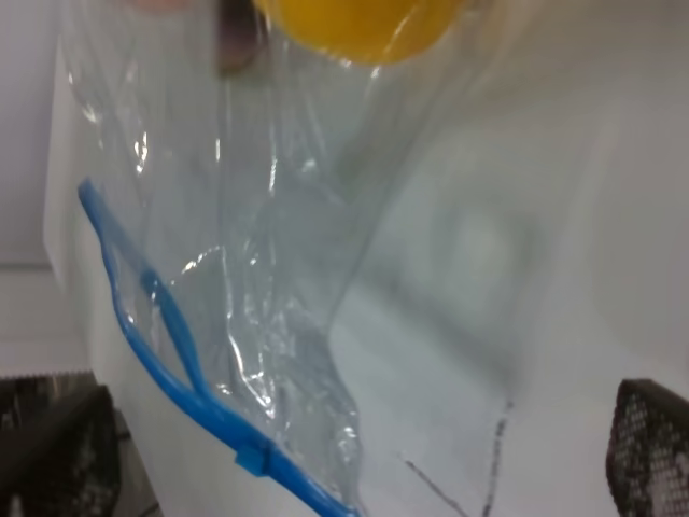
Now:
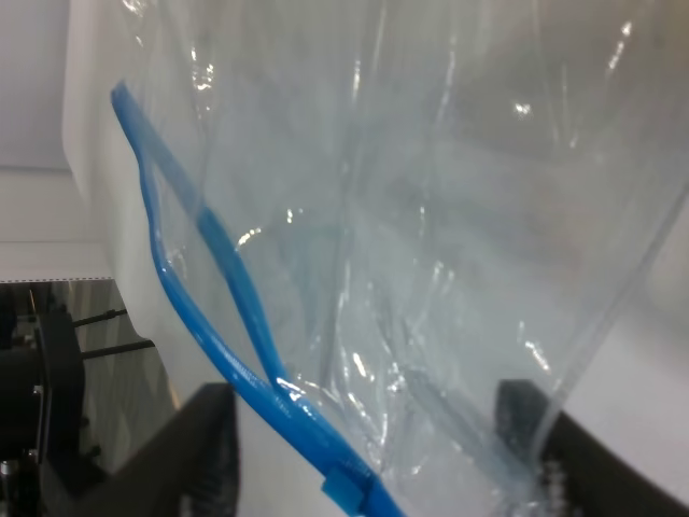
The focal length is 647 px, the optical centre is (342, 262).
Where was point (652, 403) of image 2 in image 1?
[469, 383]
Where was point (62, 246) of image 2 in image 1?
[46, 339]
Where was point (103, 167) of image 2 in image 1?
[83, 259]
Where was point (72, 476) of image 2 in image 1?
on the gripper
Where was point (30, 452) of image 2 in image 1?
out of view
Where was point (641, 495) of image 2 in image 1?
on the gripper
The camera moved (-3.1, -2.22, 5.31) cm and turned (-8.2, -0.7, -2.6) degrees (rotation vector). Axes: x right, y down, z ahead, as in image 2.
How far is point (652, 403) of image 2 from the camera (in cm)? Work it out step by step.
Match in image 1: (469, 383)
Lens distortion: small
Corrected for the turn = (469, 383) rotated by (8.2, 0.7, 2.6) degrees = (472, 295)
Parallax in x = 472 − 652 = -180 px
Pixels from centre = 472 − 342 = 130 px
Depth = (focal length × move right − pixels from centre × move ahead) / parallax = (647 × (-3.1) − 130 × 5.31) / (-180) = (-2005.7 − 690.3) / (-180) = -2696 / (-180) = 15.0 cm
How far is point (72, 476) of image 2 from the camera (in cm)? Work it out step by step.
Match in image 1: it moves with the camera, so can't triangulate
Depth ≈ 8.6 cm
